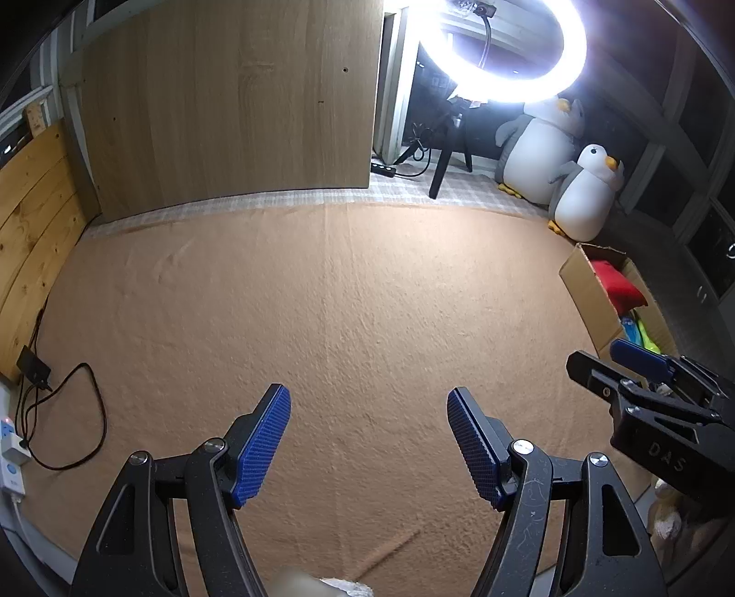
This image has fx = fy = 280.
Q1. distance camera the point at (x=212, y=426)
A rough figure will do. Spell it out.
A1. twenty-two centimetres

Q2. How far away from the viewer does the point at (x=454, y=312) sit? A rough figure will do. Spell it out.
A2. thirty-two centimetres

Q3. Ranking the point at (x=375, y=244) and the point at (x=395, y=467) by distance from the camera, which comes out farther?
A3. the point at (x=375, y=244)

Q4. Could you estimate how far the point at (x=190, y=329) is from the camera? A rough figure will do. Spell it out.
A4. twenty-seven centimetres

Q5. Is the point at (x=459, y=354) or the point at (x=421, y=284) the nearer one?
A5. the point at (x=459, y=354)

